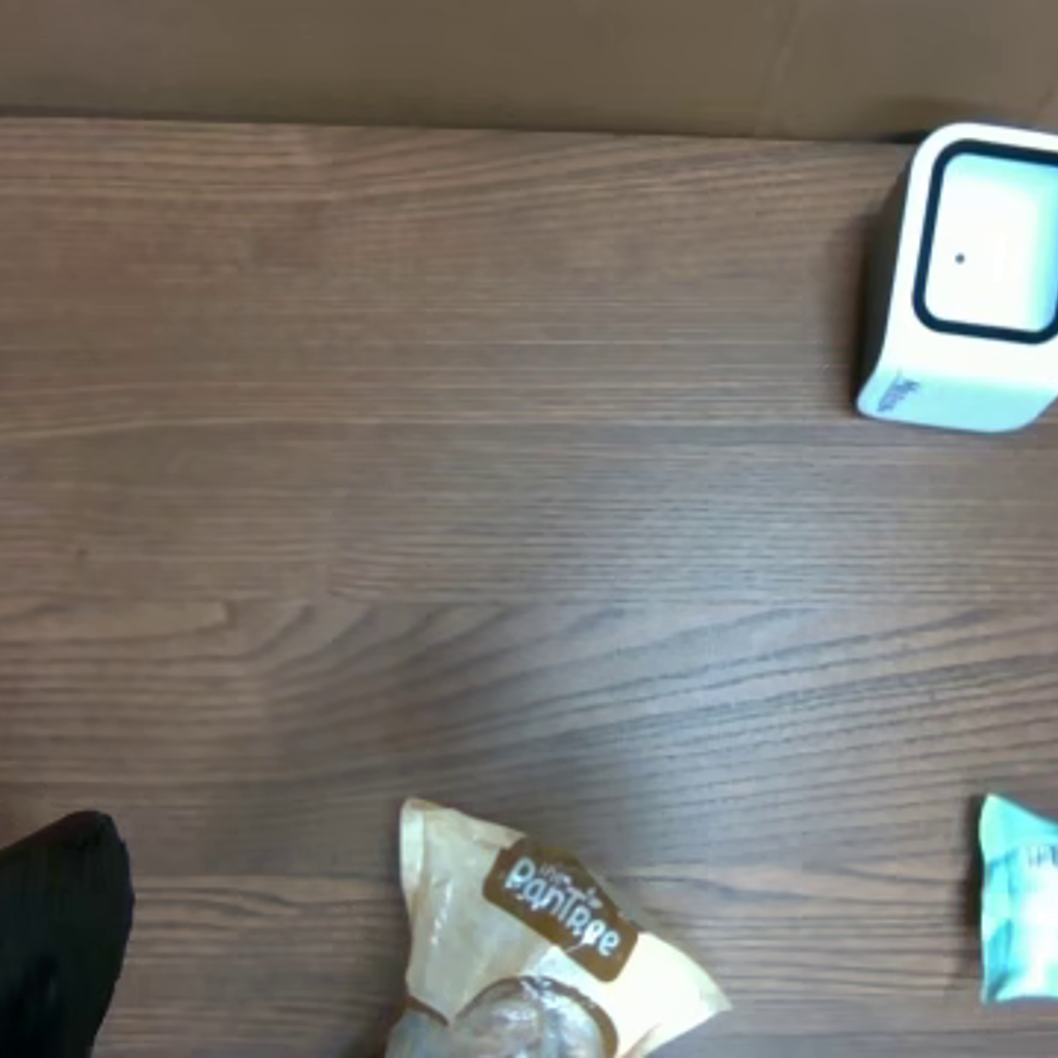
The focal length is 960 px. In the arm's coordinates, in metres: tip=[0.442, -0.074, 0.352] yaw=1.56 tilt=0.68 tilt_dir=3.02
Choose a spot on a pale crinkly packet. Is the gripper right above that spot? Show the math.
Pale crinkly packet: at (545, 980)
Where the gripper would land: (546, 773)
Gap right in the image ≈ 0.000 m
Gap up in the image ≈ -0.080 m
Image right, in the arm's axes = (cos(yaw), sin(yaw)) = (cos(1.56), sin(1.56)) = (0.011, 1.000)
Image up, in the arm's axes = (-sin(yaw), cos(yaw)) = (-1.000, 0.011)
Move = gap right * image right + gap up * image up = 0.000 * (0.011, 1.000) + (-0.080) * (-1.000, 0.011) = (0.080, -0.001) m
Target = tip + move = (0.442, -0.074) + (0.080, -0.001) = (0.522, -0.075) m
Distance to move = sqrt(0.080^2 + (-0.001)^2) = 0.080 m
Lined up (within 0.02 m)? 0.080 >= 0.02, so no
